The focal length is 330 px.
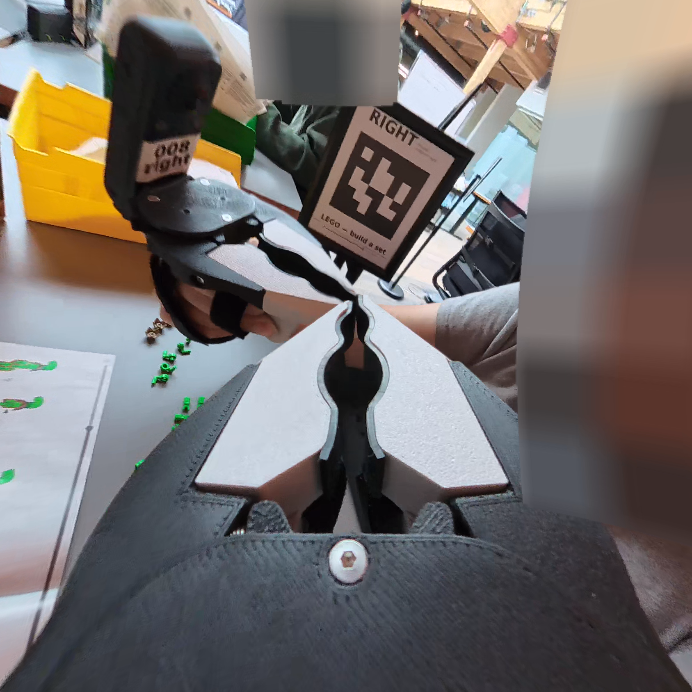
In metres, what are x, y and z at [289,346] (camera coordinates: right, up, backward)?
(-0.017, 0.000, -0.105)

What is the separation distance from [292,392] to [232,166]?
656mm

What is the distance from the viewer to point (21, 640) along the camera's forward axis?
0.197 metres

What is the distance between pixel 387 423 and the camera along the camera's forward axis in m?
0.078

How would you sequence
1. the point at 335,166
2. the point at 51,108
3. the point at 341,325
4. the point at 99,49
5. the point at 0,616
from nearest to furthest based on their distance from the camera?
the point at 341,325, the point at 0,616, the point at 51,108, the point at 335,166, the point at 99,49

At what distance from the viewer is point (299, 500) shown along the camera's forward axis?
0.074 meters

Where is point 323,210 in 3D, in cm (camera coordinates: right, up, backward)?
(-4.6, 29.2, -69.3)

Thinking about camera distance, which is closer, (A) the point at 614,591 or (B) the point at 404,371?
(A) the point at 614,591

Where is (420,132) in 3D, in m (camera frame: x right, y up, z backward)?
(0.134, 0.383, -0.568)

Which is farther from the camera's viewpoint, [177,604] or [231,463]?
[231,463]

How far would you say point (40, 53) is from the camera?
2.185 feet

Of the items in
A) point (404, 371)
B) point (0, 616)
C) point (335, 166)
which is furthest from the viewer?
point (335, 166)

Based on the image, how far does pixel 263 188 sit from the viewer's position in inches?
30.40

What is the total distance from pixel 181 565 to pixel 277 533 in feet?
0.048

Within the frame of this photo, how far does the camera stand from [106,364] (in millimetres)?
332

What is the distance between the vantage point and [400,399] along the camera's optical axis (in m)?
0.084

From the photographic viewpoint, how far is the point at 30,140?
0.420 meters

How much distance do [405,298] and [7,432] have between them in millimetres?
2530

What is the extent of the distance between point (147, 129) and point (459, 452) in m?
0.209

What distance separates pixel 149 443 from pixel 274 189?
686mm

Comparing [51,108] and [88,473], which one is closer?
[88,473]

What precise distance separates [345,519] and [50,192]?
487 mm

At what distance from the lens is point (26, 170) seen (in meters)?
0.355
